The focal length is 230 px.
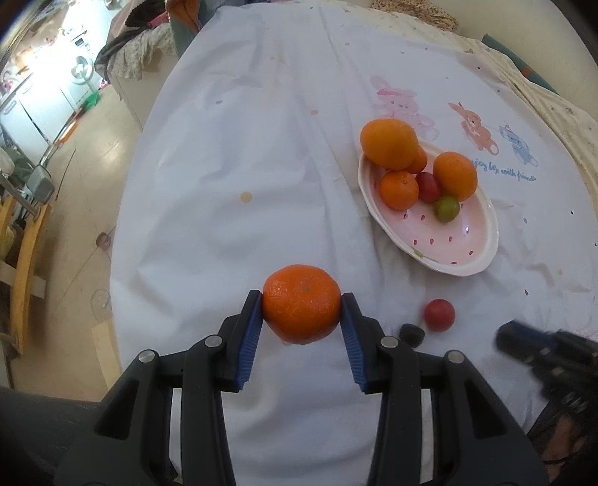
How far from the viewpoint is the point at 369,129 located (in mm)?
203

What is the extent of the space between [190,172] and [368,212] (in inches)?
7.19

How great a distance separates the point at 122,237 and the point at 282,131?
0.719 ft

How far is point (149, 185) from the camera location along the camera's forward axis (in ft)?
0.686

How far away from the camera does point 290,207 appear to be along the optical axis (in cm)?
20.4

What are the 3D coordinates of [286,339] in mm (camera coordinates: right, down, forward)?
(-7, 50, 109)

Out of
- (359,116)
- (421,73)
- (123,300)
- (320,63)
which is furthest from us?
(421,73)

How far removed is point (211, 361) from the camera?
0.214 ft

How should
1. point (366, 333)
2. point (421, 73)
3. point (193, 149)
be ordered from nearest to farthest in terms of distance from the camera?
point (366, 333), point (193, 149), point (421, 73)

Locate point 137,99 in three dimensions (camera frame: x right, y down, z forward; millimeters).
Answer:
(-534, -463, 509)

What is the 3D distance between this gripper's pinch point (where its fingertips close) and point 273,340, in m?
0.056

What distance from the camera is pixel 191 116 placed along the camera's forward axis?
0.244m

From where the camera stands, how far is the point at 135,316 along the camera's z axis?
16.2 cm

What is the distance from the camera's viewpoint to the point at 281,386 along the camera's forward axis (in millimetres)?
144

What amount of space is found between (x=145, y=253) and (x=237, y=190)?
0.105m

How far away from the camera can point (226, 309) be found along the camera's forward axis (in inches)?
6.40

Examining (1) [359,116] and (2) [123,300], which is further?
(1) [359,116]

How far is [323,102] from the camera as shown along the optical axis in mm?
287

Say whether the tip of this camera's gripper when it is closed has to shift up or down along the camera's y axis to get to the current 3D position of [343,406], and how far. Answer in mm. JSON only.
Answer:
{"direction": "down", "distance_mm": 95}

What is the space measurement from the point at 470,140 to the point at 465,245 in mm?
225

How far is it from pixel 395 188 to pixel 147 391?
244 millimetres

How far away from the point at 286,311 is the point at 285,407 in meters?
0.095

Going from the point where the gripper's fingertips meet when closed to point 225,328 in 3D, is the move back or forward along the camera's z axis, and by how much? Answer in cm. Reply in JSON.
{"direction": "back", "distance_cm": 4.5}

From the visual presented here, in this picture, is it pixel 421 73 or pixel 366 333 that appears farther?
pixel 421 73

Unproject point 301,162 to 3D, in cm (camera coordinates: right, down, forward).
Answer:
(0.2, -8.0, 22.8)

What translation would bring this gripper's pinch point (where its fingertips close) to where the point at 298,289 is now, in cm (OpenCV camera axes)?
(-0.1, -1.1, -2.3)

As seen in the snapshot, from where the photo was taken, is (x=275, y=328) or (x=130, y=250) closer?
(x=275, y=328)
